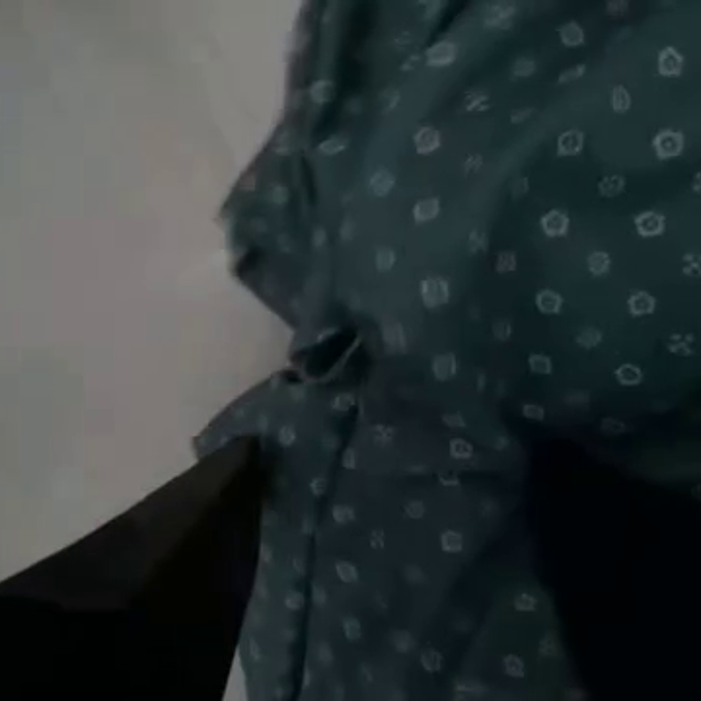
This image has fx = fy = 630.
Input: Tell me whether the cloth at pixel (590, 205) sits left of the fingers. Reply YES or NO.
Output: NO
